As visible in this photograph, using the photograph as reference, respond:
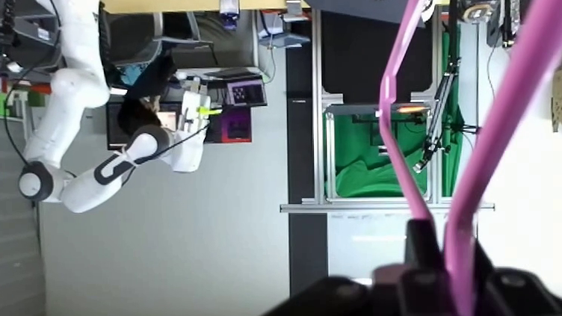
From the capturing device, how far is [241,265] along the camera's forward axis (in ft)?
14.185

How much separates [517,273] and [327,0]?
1.854 meters

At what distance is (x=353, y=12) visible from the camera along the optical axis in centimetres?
196.6

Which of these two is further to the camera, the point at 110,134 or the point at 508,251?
the point at 110,134

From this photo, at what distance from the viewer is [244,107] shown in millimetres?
4286

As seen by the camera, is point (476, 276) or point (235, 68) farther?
point (235, 68)

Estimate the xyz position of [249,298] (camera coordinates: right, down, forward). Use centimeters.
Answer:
(-24.7, 111.3, 431.6)

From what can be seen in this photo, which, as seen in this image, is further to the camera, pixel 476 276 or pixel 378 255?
pixel 378 255

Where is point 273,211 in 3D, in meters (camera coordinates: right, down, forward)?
(-0.056, 0.420, 4.263)

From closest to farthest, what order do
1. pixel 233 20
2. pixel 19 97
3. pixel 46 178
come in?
pixel 46 178, pixel 233 20, pixel 19 97

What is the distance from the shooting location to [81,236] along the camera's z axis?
15.131 feet

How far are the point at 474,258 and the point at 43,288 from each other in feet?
16.964

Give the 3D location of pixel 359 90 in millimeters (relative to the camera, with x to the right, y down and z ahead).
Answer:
(362, -308, 2523)

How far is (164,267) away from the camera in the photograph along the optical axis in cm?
446.2

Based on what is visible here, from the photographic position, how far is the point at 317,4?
1964mm

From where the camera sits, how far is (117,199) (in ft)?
14.858

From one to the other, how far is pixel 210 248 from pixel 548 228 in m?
2.606

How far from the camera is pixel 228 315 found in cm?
435.8

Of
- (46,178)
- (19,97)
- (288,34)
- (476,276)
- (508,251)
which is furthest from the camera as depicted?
(19,97)

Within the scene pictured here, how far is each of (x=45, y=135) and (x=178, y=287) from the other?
9.310 feet

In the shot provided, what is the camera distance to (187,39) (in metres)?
3.717

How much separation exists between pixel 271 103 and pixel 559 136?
7.096 ft

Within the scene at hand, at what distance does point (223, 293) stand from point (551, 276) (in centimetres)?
254.4
